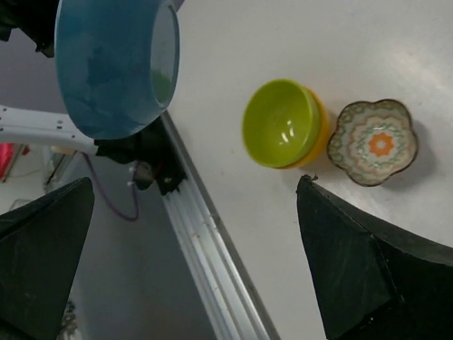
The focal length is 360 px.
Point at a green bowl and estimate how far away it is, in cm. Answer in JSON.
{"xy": [281, 127], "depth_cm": 48.5}
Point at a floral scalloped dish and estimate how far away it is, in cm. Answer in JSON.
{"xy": [373, 145], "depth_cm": 41.9}
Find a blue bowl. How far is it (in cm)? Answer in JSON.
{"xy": [118, 27], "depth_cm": 18.7}
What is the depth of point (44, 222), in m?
0.11
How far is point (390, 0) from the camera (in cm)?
44.7
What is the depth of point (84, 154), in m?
1.00
